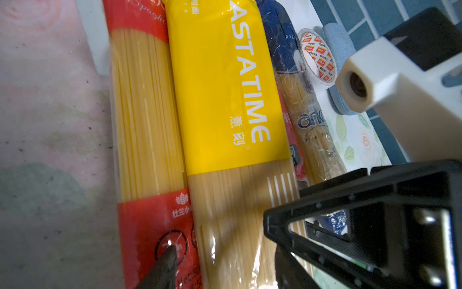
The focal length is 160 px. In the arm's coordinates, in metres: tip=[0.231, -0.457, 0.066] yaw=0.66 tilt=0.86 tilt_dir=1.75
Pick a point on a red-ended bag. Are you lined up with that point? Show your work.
Red-ended bag: pixel (145, 113)
Where the gripper would land if lowered vertically: (218, 242)
Offset right in the image ≈ -0.051 m
Offset up in the image ≈ 0.076 m
Image right, in the arm's axes = (cos(yaw), sin(yaw)) = (cos(0.66), sin(0.66)) = (0.790, 0.613)
Image up, in the arm's axes = (-sin(yaw), cos(yaw)) = (-0.613, 0.790)
Move = offset right × image right + offset up × image up = -0.051 × (0.790, 0.613) + 0.076 × (-0.613, 0.790) = (-0.087, 0.029) m
Target = tip + move = (0.231, -0.457) + (-0.087, 0.029) = (0.144, -0.428) m
Length of the move = √((-0.087)² + 0.029²) = 0.092 m
Lined up (within 0.02 m)? 0.092 ≥ 0.02, so no
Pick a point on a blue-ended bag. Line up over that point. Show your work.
Blue-ended bag: pixel (310, 125)
Where the gripper would land if lowered vertically: (218, 242)
Offset right in the image ≈ 0.120 m
Offset up in the image ≈ 0.103 m
Image right, in the arm's axes = (cos(yaw), sin(yaw)) = (cos(0.66), sin(0.66)) = (0.790, 0.613)
Image up, in the arm's axes = (-sin(yaw), cos(yaw)) = (-0.613, 0.790)
Move = offset right × image right + offset up × image up = 0.120 × (0.790, 0.613) + 0.103 × (-0.613, 0.790) = (0.032, 0.155) m
Target = tip + move = (0.231, -0.457) + (0.032, 0.155) = (0.263, -0.302) m
Length of the move = √(0.032² + 0.155²) = 0.158 m
Lined up before the move (within 0.02 m)? 0.158 ≥ 0.02, so no
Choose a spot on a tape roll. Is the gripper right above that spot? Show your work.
Tape roll: pixel (317, 57)
Where the gripper would land if lowered vertically: (218, 242)
Offset right in the image ≈ 0.190 m
Offset up in the image ≈ 0.238 m
Image right, in the arm's axes = (cos(yaw), sin(yaw)) = (cos(0.66), sin(0.66)) = (0.790, 0.613)
Image up, in the arm's axes = (-sin(yaw), cos(yaw)) = (-0.613, 0.790)
Move = offset right × image right + offset up × image up = 0.190 × (0.790, 0.613) + 0.238 × (-0.613, 0.790) = (0.004, 0.304) m
Target = tip + move = (0.231, -0.457) + (0.004, 0.304) = (0.235, -0.153) m
Length of the move = √(0.004² + 0.304²) = 0.304 m
Lined up (within 0.02 m)? 0.304 ≥ 0.02, so no
